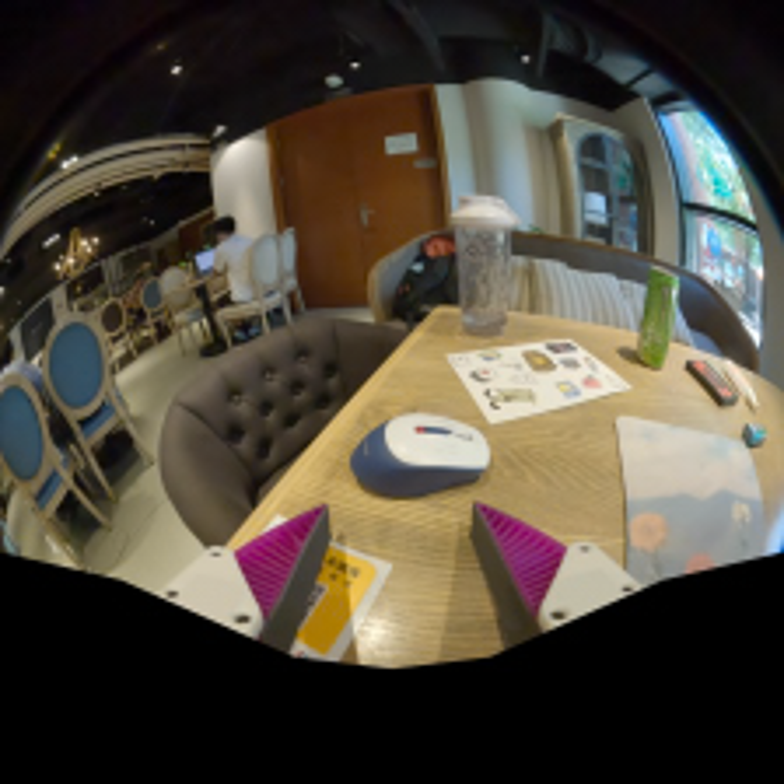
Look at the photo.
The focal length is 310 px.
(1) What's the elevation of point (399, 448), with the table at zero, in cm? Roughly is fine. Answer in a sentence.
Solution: It's 3 centimeters up.
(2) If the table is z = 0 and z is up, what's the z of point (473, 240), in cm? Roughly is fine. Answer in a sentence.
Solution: It's 15 centimeters up.
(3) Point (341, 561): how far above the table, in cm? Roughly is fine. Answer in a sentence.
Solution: Its height is 0 centimeters.
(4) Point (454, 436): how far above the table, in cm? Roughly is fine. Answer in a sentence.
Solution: Its height is 3 centimeters.
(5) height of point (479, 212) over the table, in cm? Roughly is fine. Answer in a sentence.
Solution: Its height is 19 centimeters.
